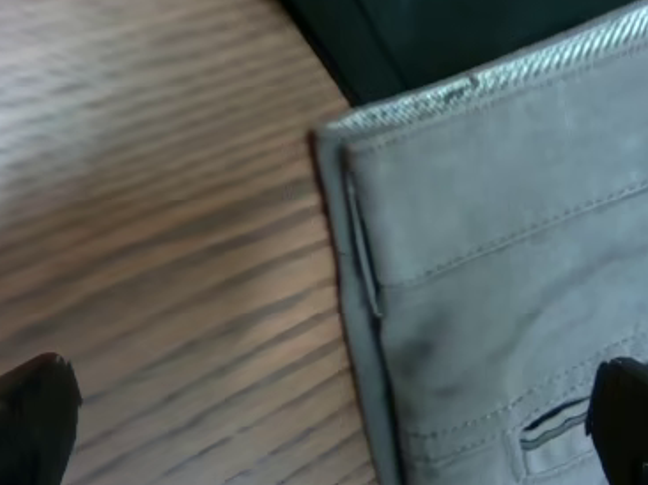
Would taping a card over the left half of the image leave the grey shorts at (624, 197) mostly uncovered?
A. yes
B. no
A. yes
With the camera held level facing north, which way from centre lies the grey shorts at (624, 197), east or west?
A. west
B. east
B. east
